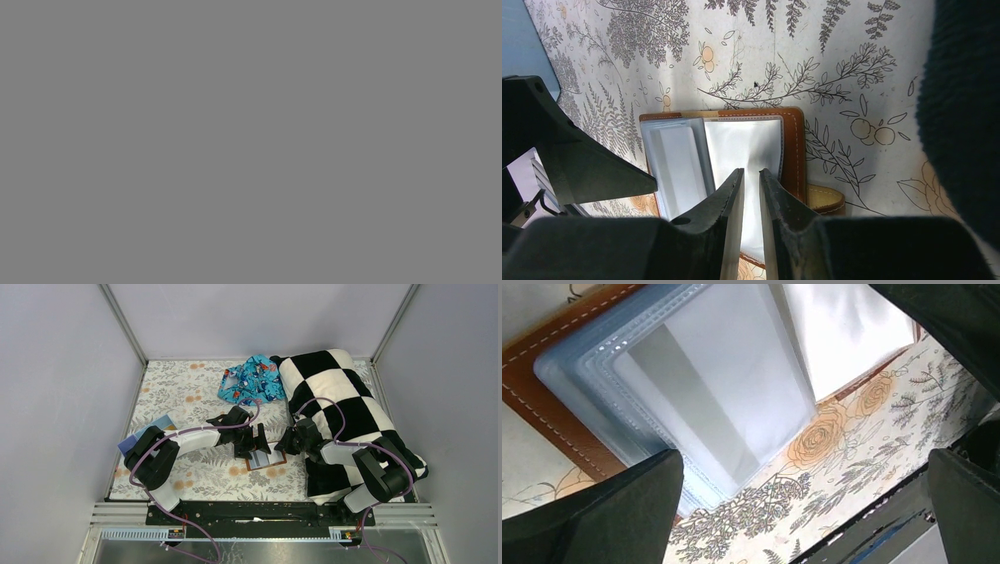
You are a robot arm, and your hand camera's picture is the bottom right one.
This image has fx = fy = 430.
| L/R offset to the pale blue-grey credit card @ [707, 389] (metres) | left 0.033 |
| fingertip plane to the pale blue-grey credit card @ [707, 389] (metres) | 0.014 |
